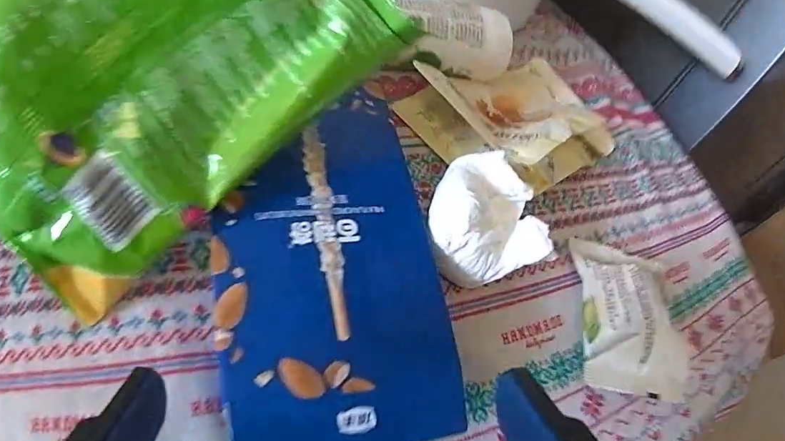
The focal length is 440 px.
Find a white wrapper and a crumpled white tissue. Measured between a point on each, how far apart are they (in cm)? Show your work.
White wrapper: at (628, 320), depth ≈ 17.6 cm
Crumpled white tissue: at (481, 220), depth ≈ 17.5 cm
Gap across the image ≈ 9.3 cm
Depth gap = 17.6 - 17.5 = 0.1 cm
Distance = sqrt(gap across the image^2 + depth gap^2) = sqrt(9.3^2 + 0.1^2) = 9.3 cm
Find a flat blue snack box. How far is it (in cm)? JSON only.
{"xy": [334, 299], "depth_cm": 15.9}
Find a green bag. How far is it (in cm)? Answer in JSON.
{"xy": [156, 56], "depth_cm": 13.2}
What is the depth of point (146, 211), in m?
0.148
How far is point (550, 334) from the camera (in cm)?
19.8
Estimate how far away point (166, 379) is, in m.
0.158
